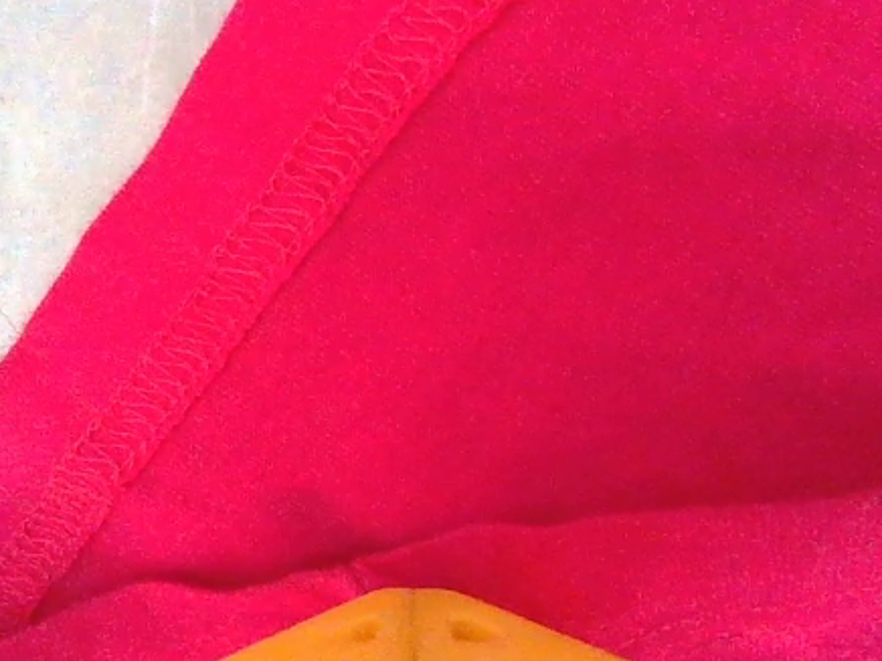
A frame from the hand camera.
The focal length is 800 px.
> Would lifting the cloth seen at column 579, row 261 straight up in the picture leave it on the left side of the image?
no
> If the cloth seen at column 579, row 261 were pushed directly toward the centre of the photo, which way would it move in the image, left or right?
left
